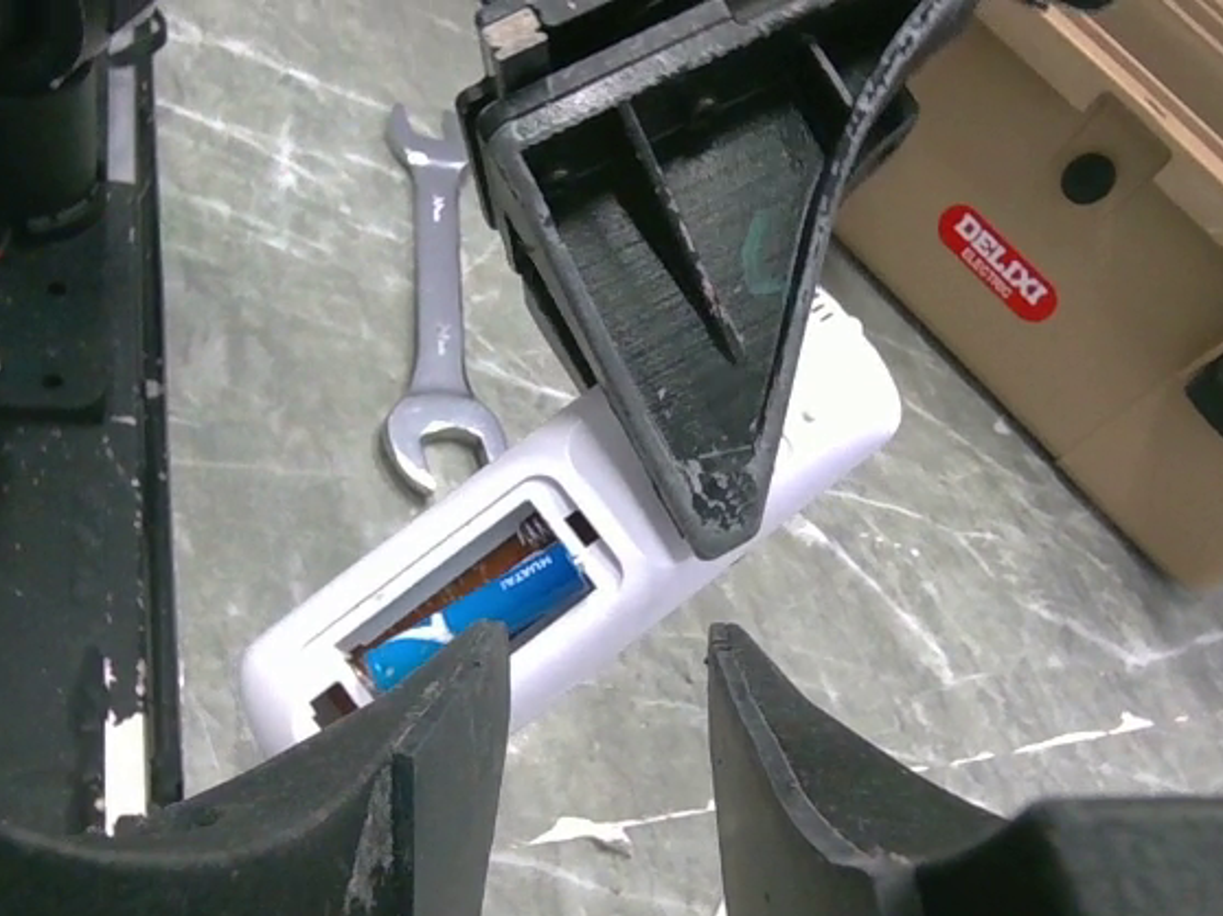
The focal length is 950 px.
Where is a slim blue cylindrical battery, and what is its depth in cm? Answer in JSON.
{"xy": [529, 592], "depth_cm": 17.5}
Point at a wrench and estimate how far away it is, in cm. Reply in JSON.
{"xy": [439, 410], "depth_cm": 36.9}
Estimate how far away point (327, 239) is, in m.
0.401
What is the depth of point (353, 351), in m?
0.376
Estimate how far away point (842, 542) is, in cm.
43.9
